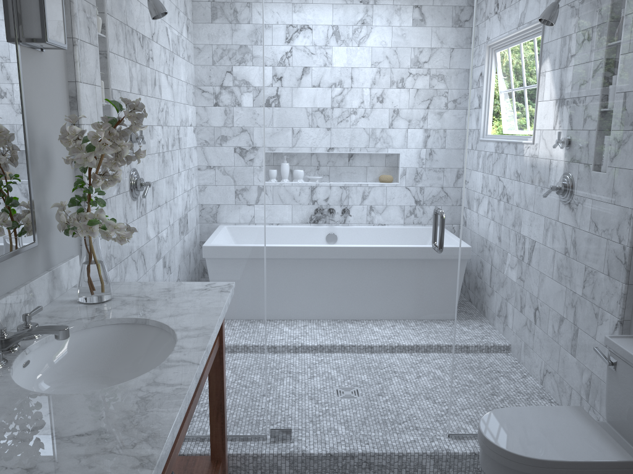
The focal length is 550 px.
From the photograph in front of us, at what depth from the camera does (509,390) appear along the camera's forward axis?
472cm

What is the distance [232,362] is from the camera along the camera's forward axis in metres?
4.88

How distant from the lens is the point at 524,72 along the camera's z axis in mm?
6096

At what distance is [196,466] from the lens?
218cm

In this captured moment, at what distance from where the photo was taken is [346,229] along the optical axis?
613cm

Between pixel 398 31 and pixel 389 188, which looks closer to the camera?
pixel 389 188

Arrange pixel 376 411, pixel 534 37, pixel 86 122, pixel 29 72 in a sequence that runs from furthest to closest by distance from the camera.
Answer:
1. pixel 534 37
2. pixel 86 122
3. pixel 376 411
4. pixel 29 72

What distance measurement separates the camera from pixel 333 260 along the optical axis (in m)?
5.37

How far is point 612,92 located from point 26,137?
5.17 metres

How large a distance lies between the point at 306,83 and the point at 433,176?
1897 millimetres

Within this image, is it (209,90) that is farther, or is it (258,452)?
(209,90)

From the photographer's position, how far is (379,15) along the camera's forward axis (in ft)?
22.5

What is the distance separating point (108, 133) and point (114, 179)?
0.20m

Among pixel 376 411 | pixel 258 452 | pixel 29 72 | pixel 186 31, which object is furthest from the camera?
pixel 186 31

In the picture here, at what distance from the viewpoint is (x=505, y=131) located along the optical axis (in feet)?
20.5

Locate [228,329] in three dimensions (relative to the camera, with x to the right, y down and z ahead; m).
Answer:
(-0.85, 0.90, 5.28)

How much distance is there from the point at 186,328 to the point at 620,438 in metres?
1.59

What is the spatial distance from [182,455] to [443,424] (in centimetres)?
247

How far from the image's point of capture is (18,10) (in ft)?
5.67

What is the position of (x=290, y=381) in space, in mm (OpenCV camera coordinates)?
(-217, 1192, 4529)

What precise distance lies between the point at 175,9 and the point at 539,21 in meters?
4.07

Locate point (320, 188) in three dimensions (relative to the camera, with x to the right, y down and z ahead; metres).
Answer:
(0.05, -0.56, 6.28)

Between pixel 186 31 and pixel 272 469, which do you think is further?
pixel 186 31
